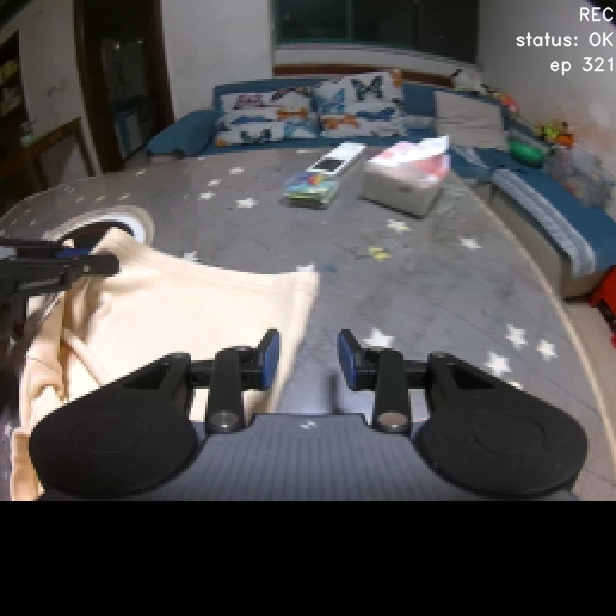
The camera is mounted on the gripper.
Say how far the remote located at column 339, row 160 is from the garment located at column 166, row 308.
Around 34.3 cm

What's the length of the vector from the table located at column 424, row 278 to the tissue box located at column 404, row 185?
Around 12.4 cm

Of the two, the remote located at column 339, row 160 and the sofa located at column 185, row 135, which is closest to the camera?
The remote

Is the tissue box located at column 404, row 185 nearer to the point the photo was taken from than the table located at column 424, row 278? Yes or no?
No

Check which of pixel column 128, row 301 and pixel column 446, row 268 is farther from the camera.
Pixel column 446, row 268

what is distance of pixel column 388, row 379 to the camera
Around 7.4 cm

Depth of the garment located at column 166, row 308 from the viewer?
Around 22.2 cm

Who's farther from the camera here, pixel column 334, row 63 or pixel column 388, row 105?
Pixel column 334, row 63

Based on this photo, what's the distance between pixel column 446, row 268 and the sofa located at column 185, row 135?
Around 141.7 cm

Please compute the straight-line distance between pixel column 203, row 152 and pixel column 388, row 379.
Around 162.1 cm

